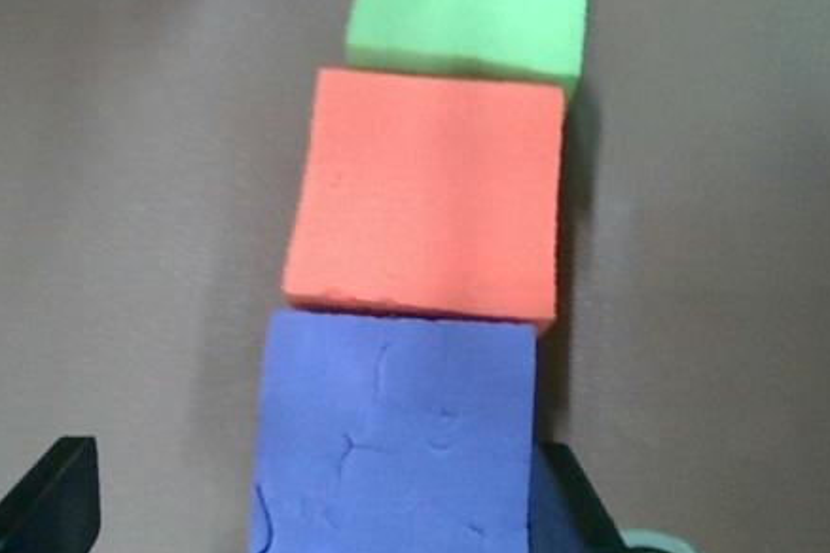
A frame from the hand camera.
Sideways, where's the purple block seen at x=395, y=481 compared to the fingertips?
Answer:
Something like 0.017 m to the right.
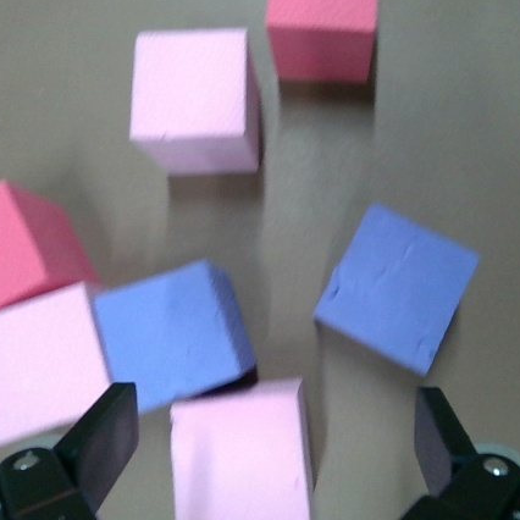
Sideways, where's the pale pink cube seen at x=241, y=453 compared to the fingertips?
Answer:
Something like 0.019 m to the left.
